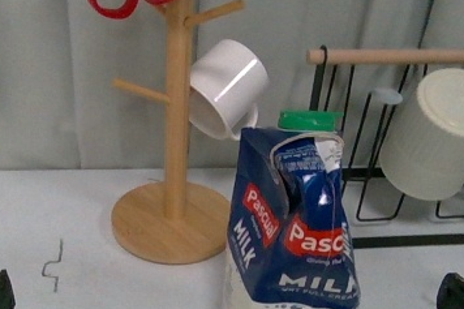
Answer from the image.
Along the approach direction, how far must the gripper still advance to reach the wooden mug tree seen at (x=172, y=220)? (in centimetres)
33.7cm

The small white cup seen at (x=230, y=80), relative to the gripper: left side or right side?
right

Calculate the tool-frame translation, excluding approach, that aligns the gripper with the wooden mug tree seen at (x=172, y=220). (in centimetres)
left by 0.4cm, down by 23.1cm

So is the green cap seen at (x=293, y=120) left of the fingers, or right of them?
right

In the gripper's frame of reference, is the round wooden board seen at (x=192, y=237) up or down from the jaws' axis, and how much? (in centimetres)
down by 23.2cm

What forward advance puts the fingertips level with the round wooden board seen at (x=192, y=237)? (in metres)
0.312m

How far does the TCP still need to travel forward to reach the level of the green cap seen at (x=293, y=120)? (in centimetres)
18.2cm

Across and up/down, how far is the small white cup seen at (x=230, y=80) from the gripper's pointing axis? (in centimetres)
right by 4.6cm, down by 9.3cm

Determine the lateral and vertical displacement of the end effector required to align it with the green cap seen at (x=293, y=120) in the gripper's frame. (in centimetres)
right by 6.0cm, down by 5.1cm

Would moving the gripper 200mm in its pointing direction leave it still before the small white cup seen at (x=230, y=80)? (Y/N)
Y

